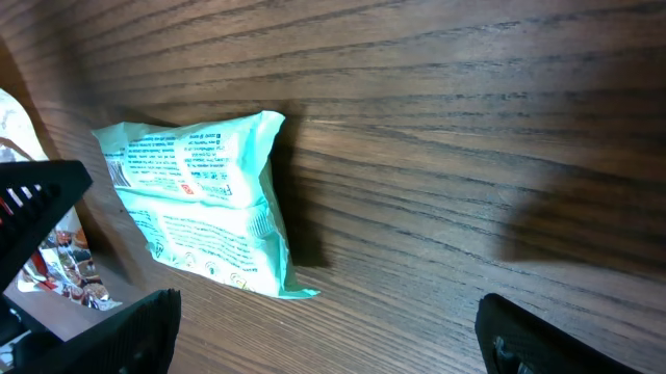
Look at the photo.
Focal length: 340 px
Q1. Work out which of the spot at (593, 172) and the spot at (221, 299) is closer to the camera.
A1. the spot at (593, 172)

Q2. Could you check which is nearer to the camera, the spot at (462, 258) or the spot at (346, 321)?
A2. the spot at (462, 258)

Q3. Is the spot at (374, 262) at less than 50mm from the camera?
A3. no

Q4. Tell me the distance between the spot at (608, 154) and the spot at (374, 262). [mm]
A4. approximately 81mm

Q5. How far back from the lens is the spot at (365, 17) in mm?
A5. approximately 94mm

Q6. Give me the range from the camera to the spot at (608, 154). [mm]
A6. approximately 79mm

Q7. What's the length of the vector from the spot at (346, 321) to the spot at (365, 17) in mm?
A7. approximately 128mm

